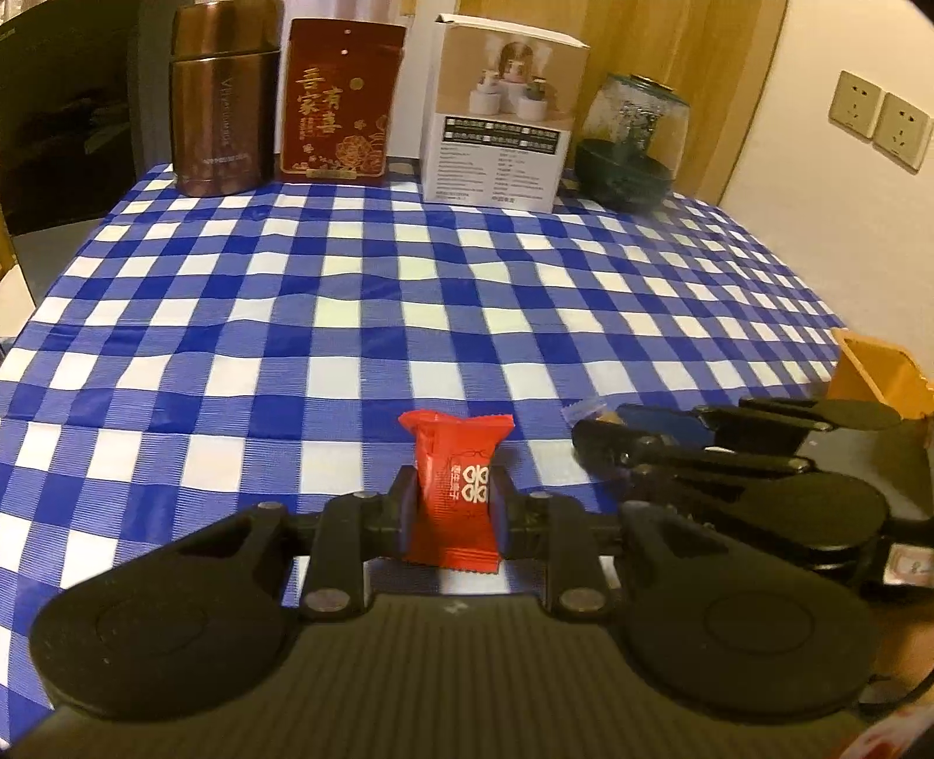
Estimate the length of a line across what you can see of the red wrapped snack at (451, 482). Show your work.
Physical size ≈ 5.9 cm
Opposite edges: (445, 569), (456, 416)
Apparent size = √((456 − 445)² + (569 − 416)²) = 153 px
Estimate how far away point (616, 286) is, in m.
0.35
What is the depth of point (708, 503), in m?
0.10
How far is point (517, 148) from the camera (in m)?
0.38
